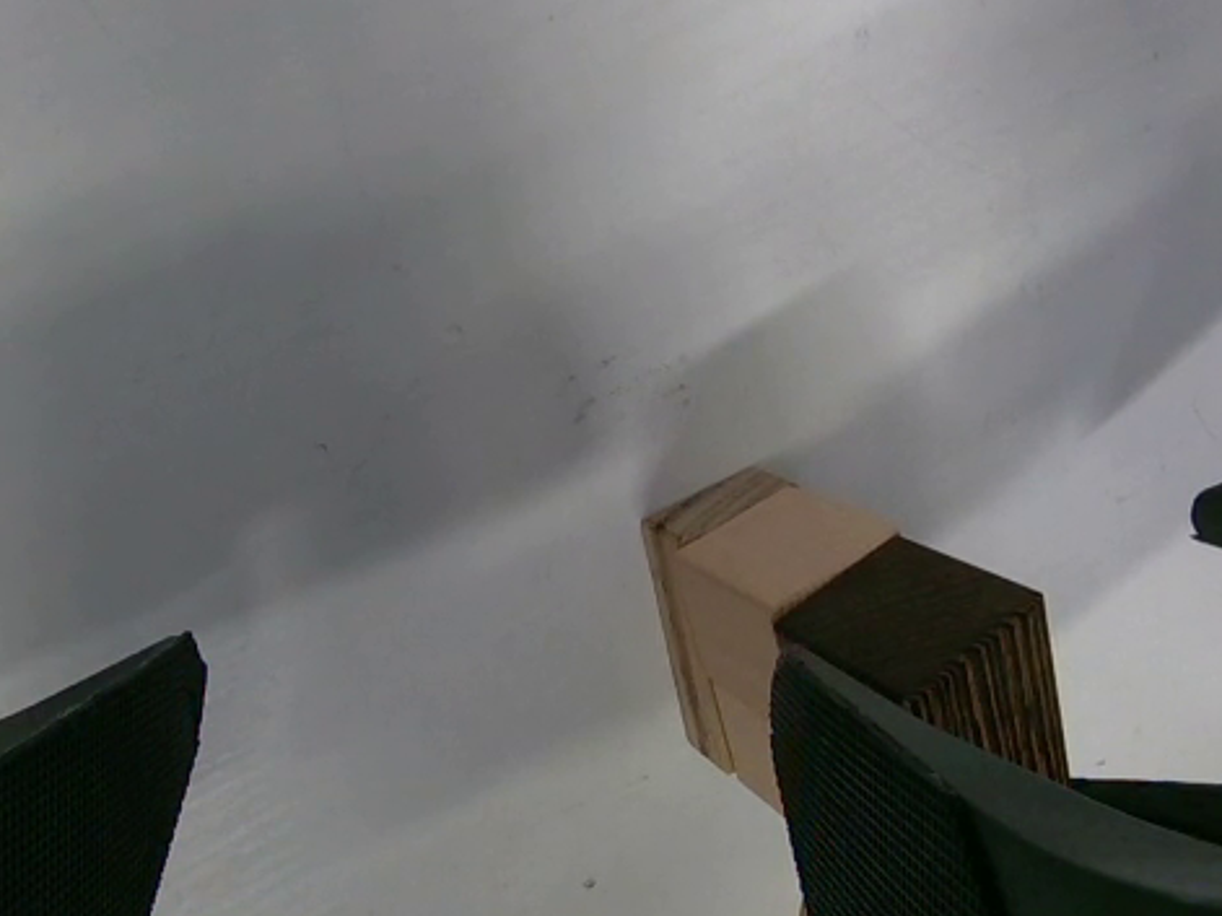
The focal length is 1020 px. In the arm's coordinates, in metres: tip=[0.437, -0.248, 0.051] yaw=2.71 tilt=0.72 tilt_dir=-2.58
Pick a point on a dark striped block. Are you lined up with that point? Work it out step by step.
Dark striped block: pixel (956, 647)
Going straight down, the gripper lands at: (391, 573)
Offset right in the image ≈ 0.063 m
Offset up in the image ≈ 0.002 m
Image right, in the arm's axes = (cos(yaw), sin(yaw)) = (cos(2.71), sin(2.71)) = (-0.908, 0.418)
Image up, in the arm's axes = (-sin(yaw), cos(yaw)) = (-0.418, -0.908)
Move = offset right · image right + offset up · image up = 0.063 · (-0.908, 0.418) + 0.002 · (-0.418, -0.908) = (-0.058, 0.025) m
Goal = tip + move = (0.437, -0.248) + (-0.058, 0.025) = (0.379, -0.223) m
Distance to move = √((-0.058)² + 0.025²) = 0.063 m
Lined up (within 0.02 m)? 0.063 ≥ 0.02, so no
